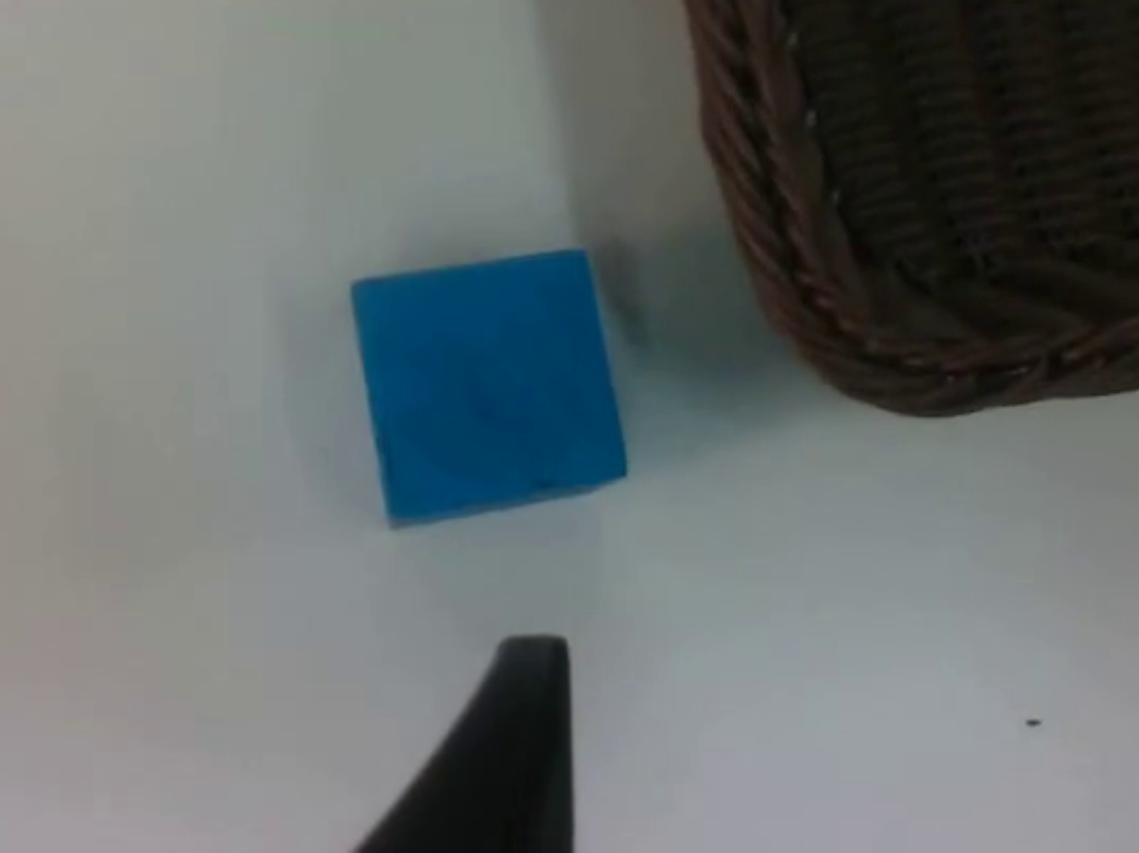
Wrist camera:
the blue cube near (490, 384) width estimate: 0.048 m
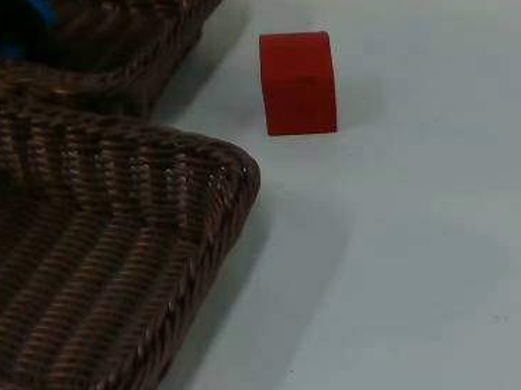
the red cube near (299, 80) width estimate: 0.047 m
